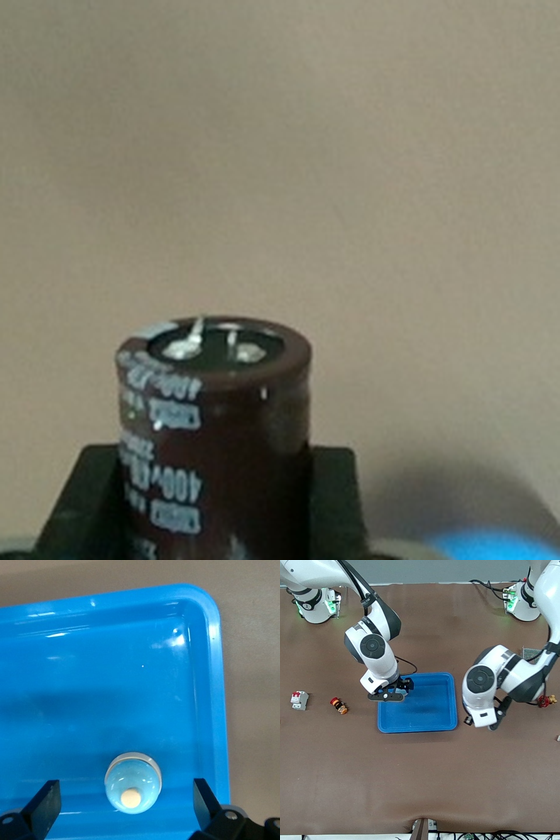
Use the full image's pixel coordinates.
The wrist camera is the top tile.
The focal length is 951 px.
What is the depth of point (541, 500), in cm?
27.8
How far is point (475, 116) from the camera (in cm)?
27.5
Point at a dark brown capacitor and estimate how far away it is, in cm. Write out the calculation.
Pixel: (212, 490)
Edge pixels: (125, 490), (308, 490)
Apparent span = 308 − 125 = 183 px
True span ≈ 2.7 cm
Distance = focal length × true span / apparent span = 951 × 2.7 / 183 = 14.0 cm
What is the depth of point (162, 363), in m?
0.137
